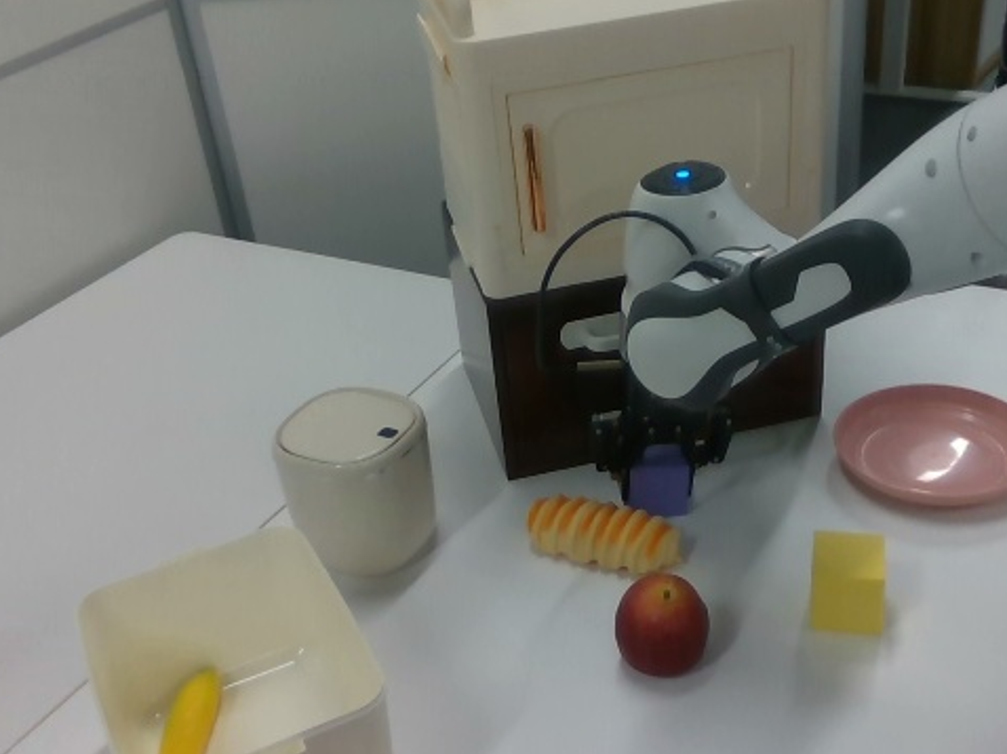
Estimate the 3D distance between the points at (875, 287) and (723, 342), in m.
0.127
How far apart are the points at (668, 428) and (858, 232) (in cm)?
40.1
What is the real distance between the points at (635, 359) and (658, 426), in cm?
22.4
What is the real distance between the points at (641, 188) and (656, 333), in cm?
14.4
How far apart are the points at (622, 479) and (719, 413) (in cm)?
11.4
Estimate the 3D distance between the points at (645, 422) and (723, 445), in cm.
8.4
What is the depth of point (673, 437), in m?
1.197
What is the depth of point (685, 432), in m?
1.184
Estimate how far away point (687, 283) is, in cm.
96.4
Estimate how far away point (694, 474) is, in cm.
123.8
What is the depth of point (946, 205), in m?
0.797
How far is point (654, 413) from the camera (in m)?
1.146
